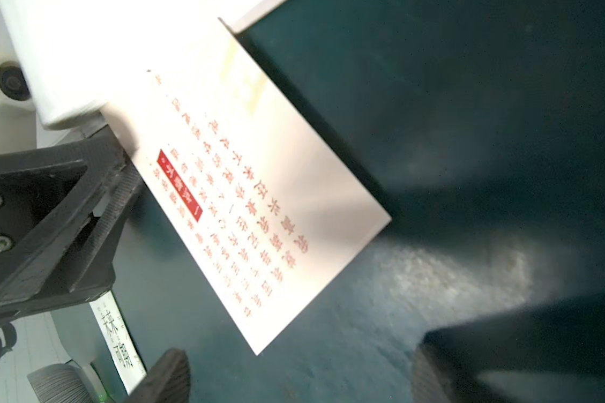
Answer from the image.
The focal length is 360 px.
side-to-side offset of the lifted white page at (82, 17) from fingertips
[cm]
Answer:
8.8 cm to the left.
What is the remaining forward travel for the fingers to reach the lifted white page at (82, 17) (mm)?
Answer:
97 mm.
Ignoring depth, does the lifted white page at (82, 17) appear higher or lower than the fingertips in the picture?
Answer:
Higher.
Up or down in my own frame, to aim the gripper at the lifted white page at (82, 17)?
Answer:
Up.
